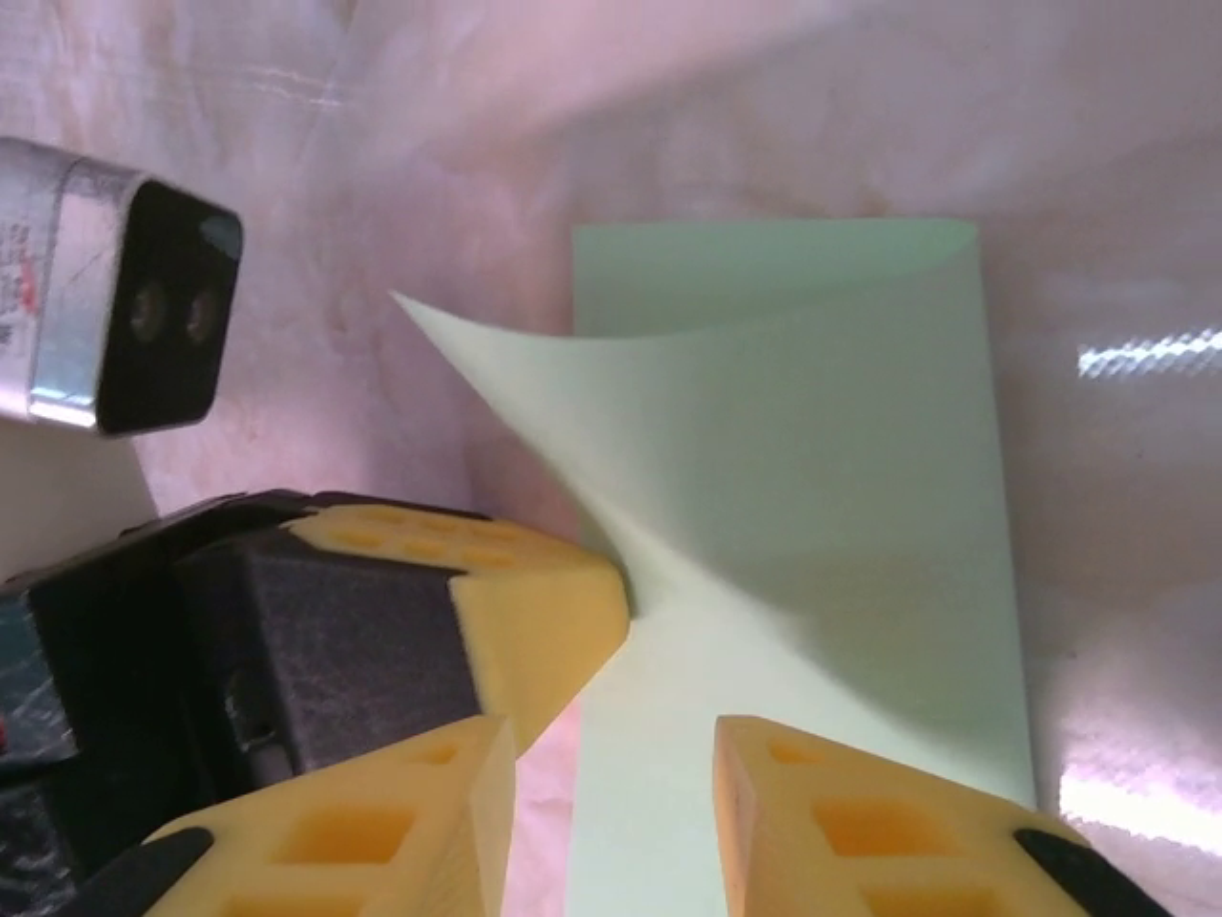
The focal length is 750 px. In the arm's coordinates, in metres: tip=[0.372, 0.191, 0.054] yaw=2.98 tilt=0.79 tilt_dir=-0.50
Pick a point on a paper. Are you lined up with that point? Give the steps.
Paper: pixel (766, 415)
Where the gripper would land if lowered straight down: (790, 641)
Gap right in the picture ≈ -0.006 m
Gap up in the picture ≈ 0.038 m
Picture right, in the arm's axes = (cos(yaw), sin(yaw)) = (cos(2.98), sin(2.98)) = (-0.987, 0.161)
Picture up, in the arm's axes = (-sin(yaw), cos(yaw)) = (-0.161, -0.987)
Move = gap right · picture right + gap up · picture up = -0.006 · (-0.987, 0.161) + 0.038 · (-0.161, -0.987) = (0.000, -0.038) m
Target = tip + move = (0.372, 0.191) + (0.000, -0.038) = (0.372, 0.153) m
Distance to move = √(0.000² + (-0.038)²) = 0.038 m
Lined up (within 0.02 m)? 0.038 ≥ 0.02, so no
